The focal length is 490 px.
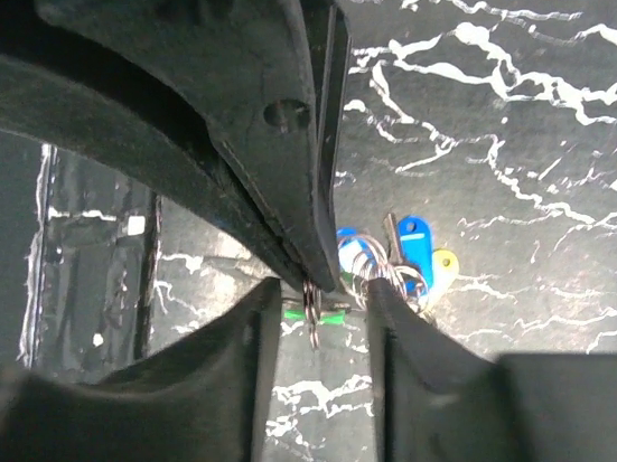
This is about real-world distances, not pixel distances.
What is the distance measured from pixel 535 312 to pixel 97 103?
28.3cm

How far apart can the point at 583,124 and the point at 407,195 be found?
0.392ft

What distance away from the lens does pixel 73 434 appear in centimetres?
5.0

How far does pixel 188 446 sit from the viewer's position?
7.7cm

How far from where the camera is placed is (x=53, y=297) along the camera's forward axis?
1.023ft

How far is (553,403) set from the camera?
0.124ft

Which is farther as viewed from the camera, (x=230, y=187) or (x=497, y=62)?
(x=497, y=62)

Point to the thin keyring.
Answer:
(311, 318)

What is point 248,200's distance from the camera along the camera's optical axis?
0.352ft

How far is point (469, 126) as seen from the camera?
294 millimetres

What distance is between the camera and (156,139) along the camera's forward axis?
0.08 metres

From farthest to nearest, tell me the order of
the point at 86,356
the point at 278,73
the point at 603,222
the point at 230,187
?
the point at 86,356
the point at 603,222
the point at 230,187
the point at 278,73

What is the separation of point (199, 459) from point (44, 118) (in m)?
0.06

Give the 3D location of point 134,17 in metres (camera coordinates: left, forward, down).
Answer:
(0.018, 0.053, -0.023)

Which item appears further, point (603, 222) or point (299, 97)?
point (603, 222)

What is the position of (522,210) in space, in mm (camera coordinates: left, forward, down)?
(-132, 289, -12)

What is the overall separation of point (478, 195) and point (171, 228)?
0.625ft

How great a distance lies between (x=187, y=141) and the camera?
8.8 centimetres
